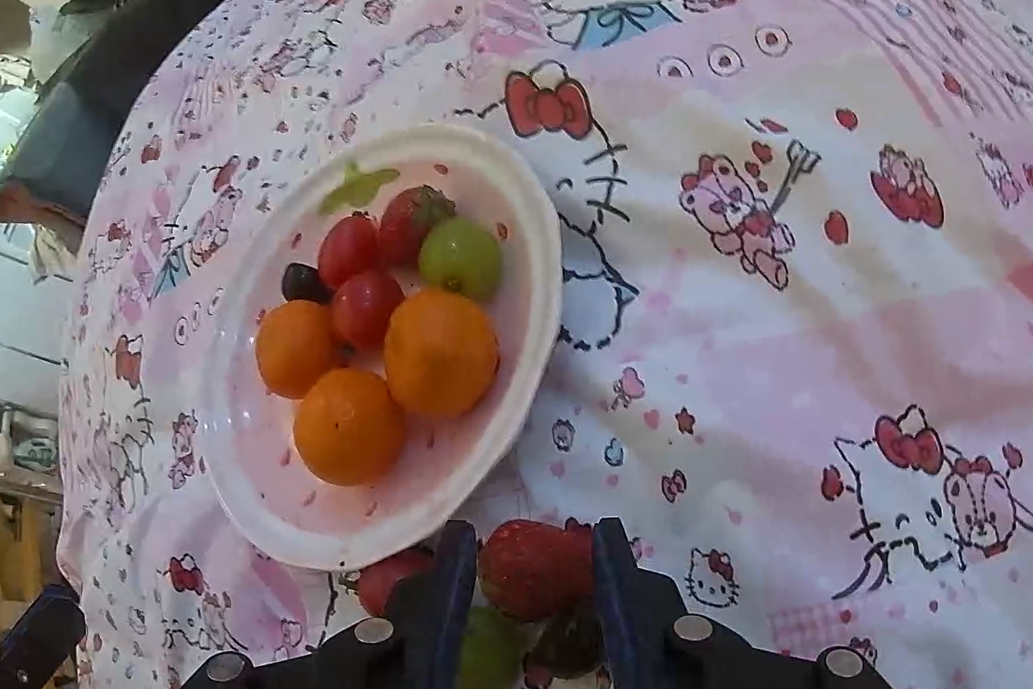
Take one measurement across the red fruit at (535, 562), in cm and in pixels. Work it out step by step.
Physical span ≈ 2.9 cm
Opposite edges: (535, 521), (535, 621)
Apparent span = 621 - 521 = 100 px
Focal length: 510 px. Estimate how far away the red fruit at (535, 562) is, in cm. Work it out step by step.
Depth = focal length * physical span / apparent span = 510 * 2.9 / 100 = 14.8 cm
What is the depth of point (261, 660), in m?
0.193
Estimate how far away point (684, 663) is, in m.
0.070
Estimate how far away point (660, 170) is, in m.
0.158
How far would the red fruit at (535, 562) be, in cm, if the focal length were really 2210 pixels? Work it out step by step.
Depth = focal length * physical span / apparent span = 2210 * 2.9 / 100 = 64.1 cm
